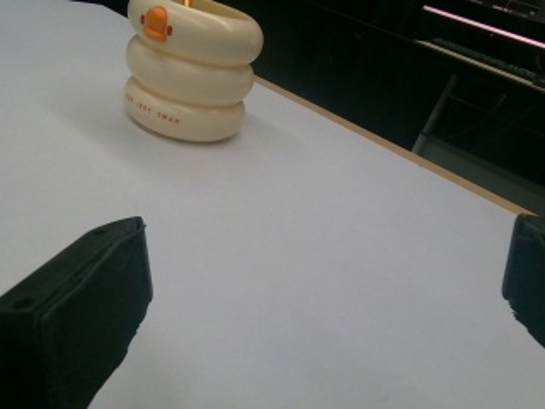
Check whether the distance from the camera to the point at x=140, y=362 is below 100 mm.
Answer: No
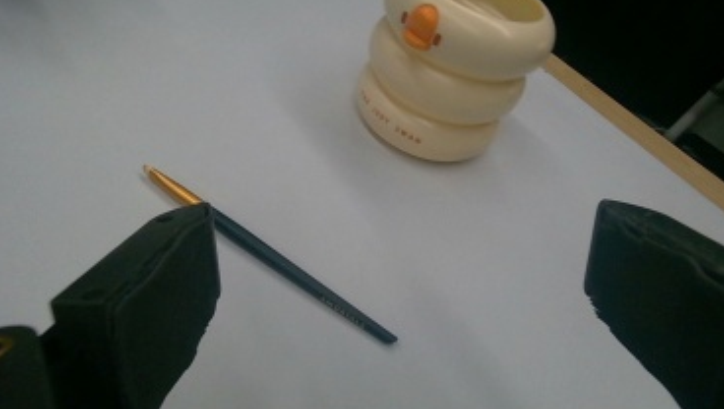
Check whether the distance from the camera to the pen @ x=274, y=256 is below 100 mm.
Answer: No
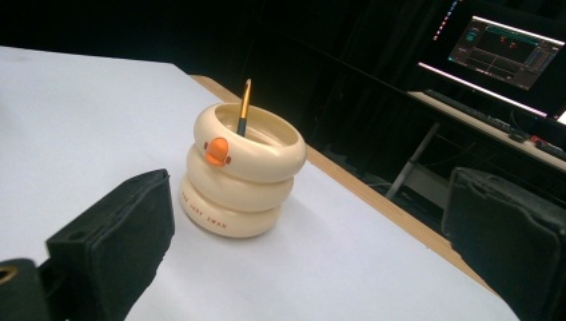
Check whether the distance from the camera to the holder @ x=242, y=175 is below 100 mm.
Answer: No
